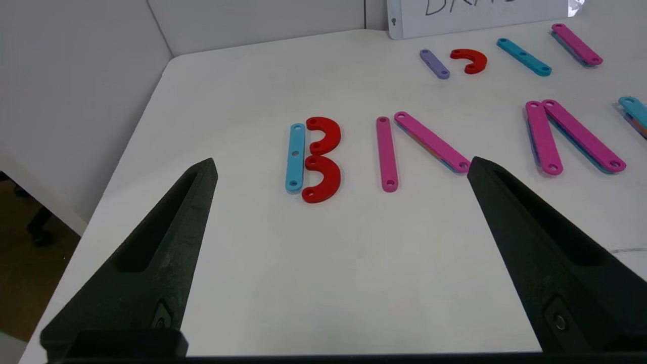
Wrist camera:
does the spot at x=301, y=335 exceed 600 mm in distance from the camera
No
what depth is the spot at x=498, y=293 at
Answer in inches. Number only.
11.0
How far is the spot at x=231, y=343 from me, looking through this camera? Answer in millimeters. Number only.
284
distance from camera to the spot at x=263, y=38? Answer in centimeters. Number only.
64.3
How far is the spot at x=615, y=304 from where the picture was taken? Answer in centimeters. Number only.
6.4
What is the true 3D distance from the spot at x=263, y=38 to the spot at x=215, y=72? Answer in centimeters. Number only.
12.5
